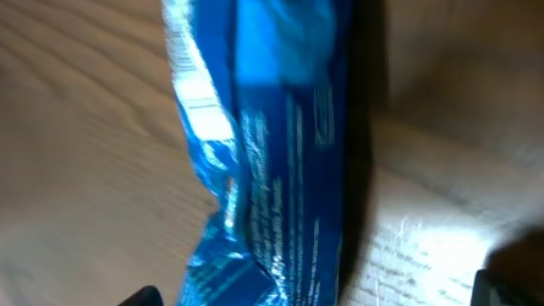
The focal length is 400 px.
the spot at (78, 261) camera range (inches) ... 10.5
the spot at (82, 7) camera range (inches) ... 7.0
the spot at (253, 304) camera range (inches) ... 4.3
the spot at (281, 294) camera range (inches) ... 4.0
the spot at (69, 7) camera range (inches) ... 7.3
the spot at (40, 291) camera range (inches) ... 13.8
